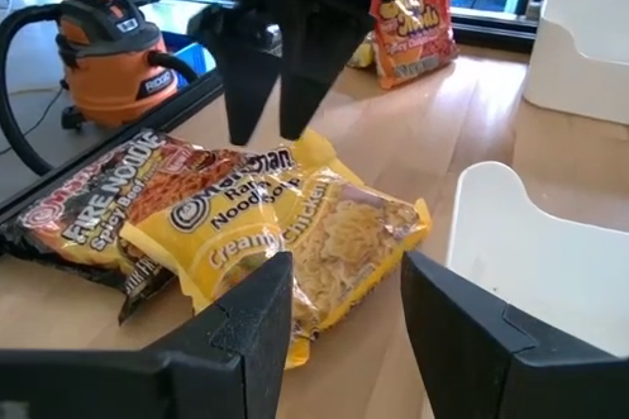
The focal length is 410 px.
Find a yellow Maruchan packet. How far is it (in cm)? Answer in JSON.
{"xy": [291, 203], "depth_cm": 22.8}
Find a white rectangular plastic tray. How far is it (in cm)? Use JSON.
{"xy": [616, 41], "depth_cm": 45.7}
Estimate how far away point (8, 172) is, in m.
1.771
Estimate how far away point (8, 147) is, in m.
1.924
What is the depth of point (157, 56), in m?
1.787
